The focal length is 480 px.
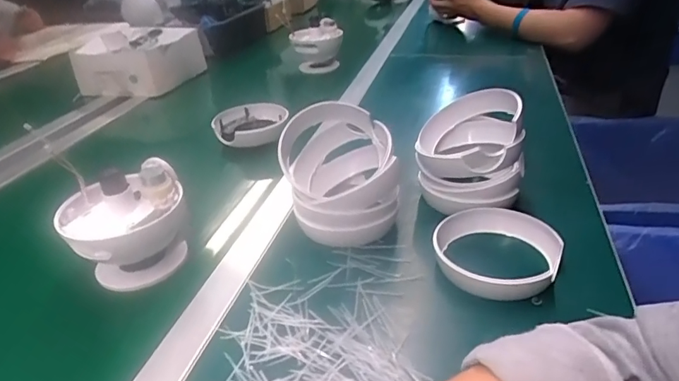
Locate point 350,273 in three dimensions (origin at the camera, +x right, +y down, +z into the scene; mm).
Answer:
(10, 82, 471)

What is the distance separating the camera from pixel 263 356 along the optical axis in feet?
1.267

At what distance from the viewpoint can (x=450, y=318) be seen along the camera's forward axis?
1.354ft

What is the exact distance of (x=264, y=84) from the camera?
1.463 meters

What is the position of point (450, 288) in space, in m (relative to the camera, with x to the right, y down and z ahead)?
(0.103, 0.091, 0.445)

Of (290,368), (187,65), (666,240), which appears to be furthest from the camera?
(187,65)

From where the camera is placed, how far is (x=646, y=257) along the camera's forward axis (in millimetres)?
762

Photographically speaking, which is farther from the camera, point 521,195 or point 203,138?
point 203,138

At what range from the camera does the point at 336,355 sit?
385mm

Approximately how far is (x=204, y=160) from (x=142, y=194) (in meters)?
0.552

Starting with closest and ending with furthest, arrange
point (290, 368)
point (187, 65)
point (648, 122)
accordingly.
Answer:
1. point (290, 368)
2. point (187, 65)
3. point (648, 122)

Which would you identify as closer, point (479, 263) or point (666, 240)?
point (479, 263)

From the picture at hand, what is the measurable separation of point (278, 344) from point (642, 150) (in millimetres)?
1121

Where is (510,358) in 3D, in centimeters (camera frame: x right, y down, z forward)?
(9.9, 9.7, 27.7)

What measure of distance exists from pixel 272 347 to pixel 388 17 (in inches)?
59.31

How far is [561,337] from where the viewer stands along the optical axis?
0.294 meters

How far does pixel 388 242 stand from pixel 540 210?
7.87 inches

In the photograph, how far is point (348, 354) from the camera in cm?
38.4

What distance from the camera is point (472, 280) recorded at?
420 mm

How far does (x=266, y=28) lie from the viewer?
1261 mm

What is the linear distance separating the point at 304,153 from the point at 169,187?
0.169 meters

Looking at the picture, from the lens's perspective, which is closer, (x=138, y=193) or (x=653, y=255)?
(x=138, y=193)

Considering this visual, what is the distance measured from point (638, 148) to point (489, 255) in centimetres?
87.8
